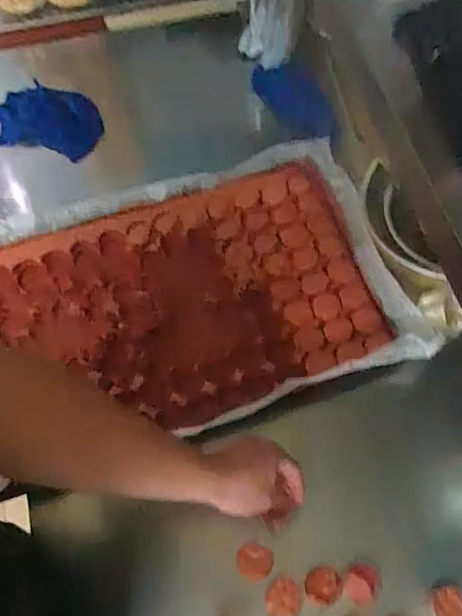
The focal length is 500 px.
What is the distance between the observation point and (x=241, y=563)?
0.555 m

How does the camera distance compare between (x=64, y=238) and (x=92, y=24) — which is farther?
(x=92, y=24)

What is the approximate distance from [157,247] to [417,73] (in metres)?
0.427

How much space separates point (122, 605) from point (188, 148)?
107.5 cm

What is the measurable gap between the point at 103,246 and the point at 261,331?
28.4 cm

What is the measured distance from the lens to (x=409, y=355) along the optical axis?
64.7 cm

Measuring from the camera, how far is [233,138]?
132.9cm

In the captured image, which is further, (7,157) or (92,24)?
(7,157)

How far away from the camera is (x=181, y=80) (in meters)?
1.181

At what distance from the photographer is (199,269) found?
781 mm

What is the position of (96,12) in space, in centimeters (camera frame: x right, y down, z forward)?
(-25.1, -55.6, 108.7)

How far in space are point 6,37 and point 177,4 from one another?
330mm

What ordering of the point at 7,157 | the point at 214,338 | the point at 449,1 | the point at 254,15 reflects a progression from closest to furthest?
1. the point at 449,1
2. the point at 214,338
3. the point at 254,15
4. the point at 7,157

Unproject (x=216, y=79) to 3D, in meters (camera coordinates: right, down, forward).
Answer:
(-0.024, -0.492, 1.190)

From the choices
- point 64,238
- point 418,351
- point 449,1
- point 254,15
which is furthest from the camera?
point 254,15

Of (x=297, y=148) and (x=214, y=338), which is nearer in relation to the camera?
(x=214, y=338)

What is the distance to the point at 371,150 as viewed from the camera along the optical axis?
76.7 centimetres

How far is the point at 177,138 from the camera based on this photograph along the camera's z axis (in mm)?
1323

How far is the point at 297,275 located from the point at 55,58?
0.726 metres

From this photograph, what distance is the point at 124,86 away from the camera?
1.188m

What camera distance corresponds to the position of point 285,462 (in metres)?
0.542

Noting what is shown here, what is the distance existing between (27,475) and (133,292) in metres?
0.401

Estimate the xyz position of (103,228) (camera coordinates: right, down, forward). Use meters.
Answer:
(-0.190, -0.115, 0.810)
